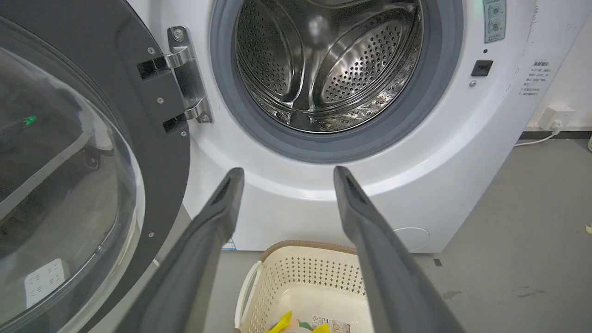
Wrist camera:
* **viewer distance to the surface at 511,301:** 0.49 meters.
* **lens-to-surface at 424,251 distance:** 0.56 meters.
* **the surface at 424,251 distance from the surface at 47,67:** 0.74 meters.
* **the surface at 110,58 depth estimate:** 0.23 meters.
